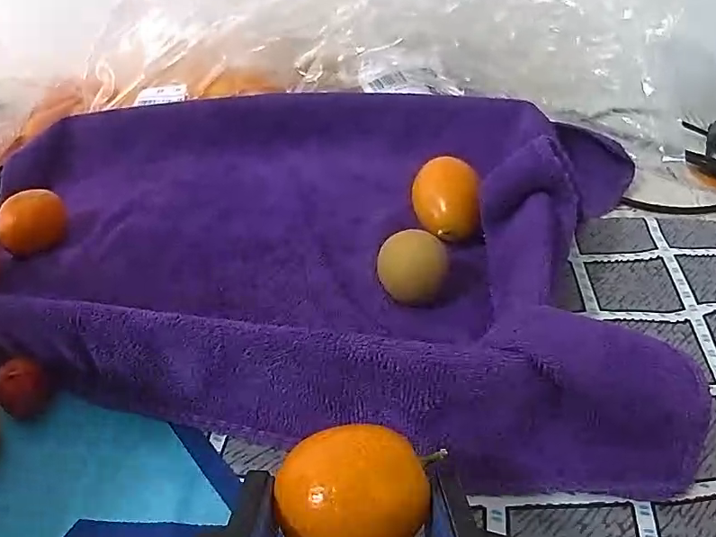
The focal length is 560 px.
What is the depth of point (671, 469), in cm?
13.4
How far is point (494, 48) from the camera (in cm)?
32.4
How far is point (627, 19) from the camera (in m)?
0.288
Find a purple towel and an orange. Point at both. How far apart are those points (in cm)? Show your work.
Purple towel: pixel (252, 239), depth ≈ 24.8 cm
Orange: pixel (353, 496), depth ≈ 10.2 cm
Offset across the image ≈ 9.0 cm
Depth offset = 24.8 - 10.2 = 14.6 cm
Distance = sqrt(offset across the image^2 + depth offset^2) = sqrt(9.0^2 + 14.6^2) = 17.2 cm
